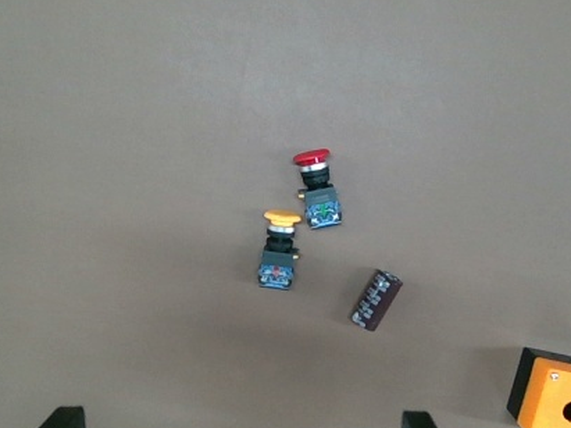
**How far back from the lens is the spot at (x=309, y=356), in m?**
0.602 m

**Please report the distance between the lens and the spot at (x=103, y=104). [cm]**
57.5 cm

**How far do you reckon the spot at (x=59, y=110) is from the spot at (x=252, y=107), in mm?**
208 mm

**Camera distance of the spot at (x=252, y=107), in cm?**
57.1 cm

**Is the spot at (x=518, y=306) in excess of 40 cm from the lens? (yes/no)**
yes

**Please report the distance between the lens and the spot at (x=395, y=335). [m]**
0.596 m

